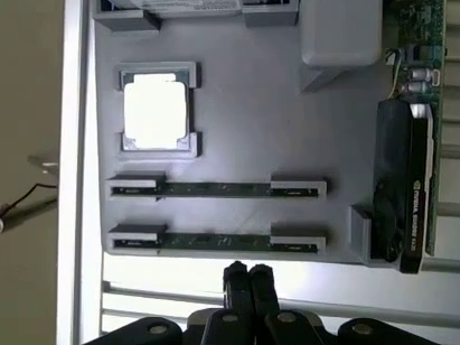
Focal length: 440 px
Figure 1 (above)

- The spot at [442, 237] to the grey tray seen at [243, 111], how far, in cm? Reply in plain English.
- Roughly 16.2 cm in a straight line.
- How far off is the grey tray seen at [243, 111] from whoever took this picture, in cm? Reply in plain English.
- 29.9 cm.
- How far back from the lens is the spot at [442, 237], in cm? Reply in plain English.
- About 30.8 cm from the camera.
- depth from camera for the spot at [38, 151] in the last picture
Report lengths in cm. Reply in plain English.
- Looks like 122.9 cm.
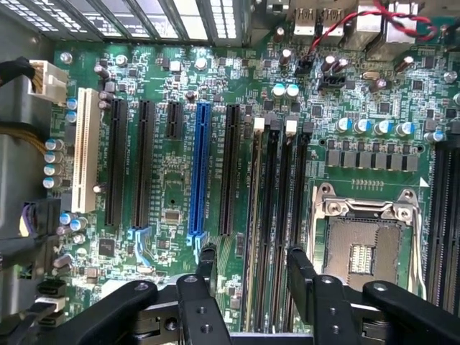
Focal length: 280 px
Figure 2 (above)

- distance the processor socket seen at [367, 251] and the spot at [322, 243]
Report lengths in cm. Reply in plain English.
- Around 3.1 cm.
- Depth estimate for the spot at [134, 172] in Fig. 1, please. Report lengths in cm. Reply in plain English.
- Around 30.9 cm.
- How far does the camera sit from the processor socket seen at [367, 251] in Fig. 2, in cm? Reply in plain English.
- About 19.4 cm from the camera.
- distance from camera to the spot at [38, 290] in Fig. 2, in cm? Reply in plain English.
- Depth: 20.3 cm.
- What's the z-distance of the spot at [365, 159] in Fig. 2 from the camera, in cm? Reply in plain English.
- Approximately 18.9 cm.
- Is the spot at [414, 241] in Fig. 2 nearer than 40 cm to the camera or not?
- yes
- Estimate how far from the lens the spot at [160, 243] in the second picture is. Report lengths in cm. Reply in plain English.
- The depth is 20.4 cm.
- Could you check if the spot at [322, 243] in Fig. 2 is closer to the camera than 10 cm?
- no
